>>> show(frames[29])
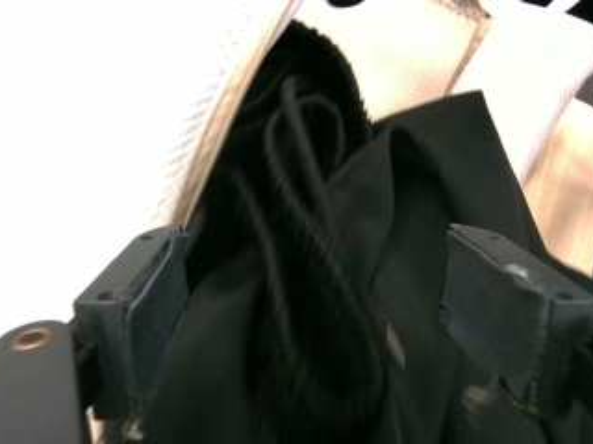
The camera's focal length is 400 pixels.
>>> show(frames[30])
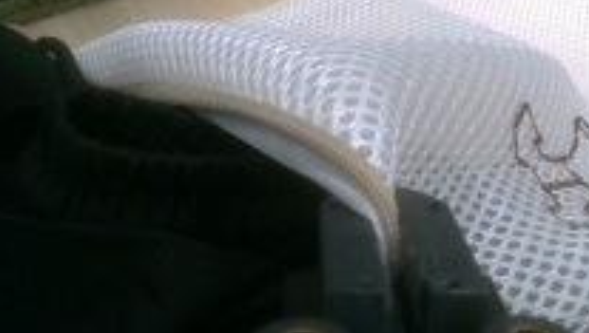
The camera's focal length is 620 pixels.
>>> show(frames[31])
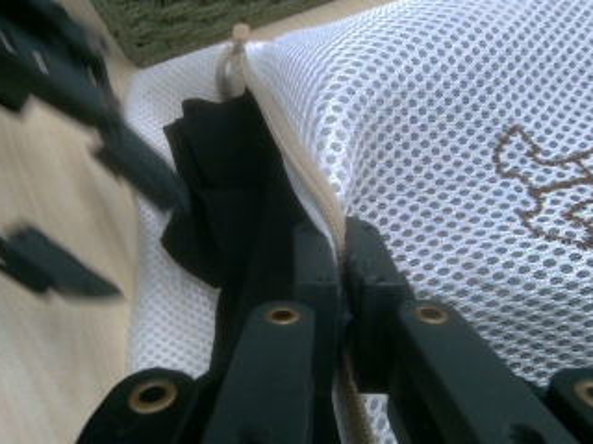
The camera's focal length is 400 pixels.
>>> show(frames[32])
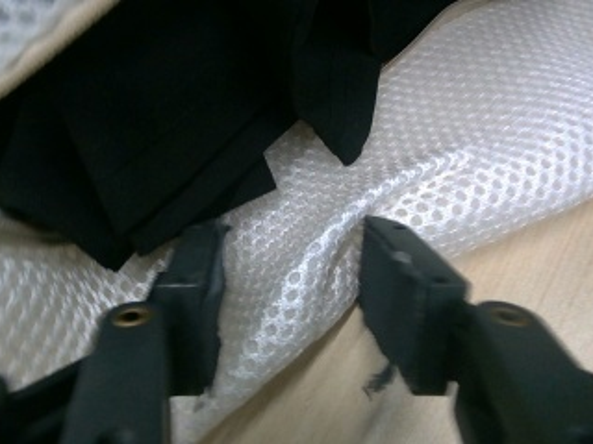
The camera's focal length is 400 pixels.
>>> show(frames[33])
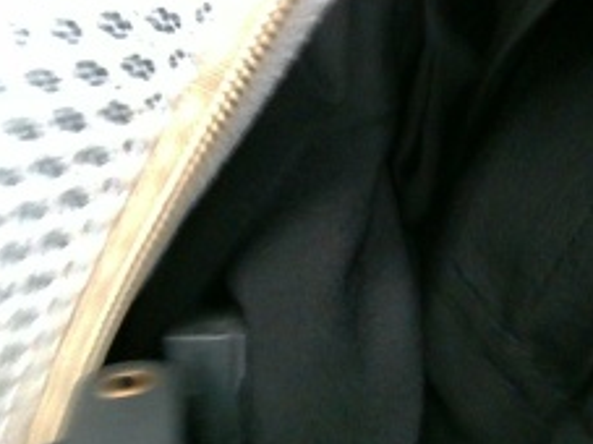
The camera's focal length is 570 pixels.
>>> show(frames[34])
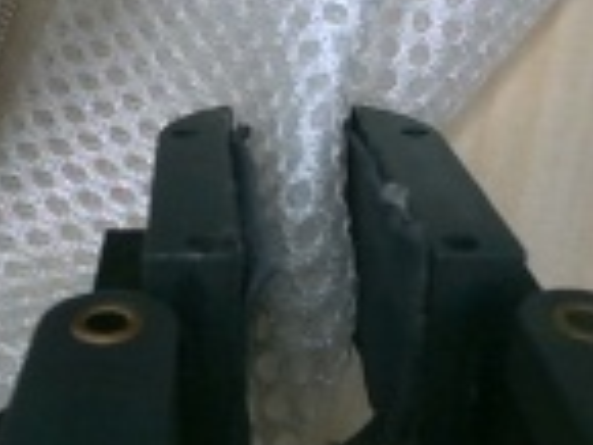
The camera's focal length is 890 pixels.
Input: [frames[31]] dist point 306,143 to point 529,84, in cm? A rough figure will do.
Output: Roughly 12 centimeters in a straight line.
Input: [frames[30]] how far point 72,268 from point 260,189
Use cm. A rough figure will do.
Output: Close to 5 centimeters.
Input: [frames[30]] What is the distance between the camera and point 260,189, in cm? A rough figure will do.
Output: 15 centimeters or so.
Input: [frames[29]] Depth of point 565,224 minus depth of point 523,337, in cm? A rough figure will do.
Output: Something like 20 centimeters.
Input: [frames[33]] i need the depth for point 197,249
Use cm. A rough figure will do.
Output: The depth is 10 centimeters.
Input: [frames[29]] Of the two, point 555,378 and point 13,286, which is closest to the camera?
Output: It looks like point 555,378 is nearer.
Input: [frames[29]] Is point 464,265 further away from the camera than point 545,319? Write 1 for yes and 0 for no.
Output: 1
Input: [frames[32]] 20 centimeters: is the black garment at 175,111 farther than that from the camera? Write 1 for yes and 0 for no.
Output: 0
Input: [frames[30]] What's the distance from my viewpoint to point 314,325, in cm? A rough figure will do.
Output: 7 centimeters, roughly.
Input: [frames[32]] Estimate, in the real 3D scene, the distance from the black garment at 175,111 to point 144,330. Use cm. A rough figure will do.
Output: Looks like 7 centimeters.
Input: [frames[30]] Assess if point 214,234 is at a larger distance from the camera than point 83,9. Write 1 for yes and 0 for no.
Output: 0
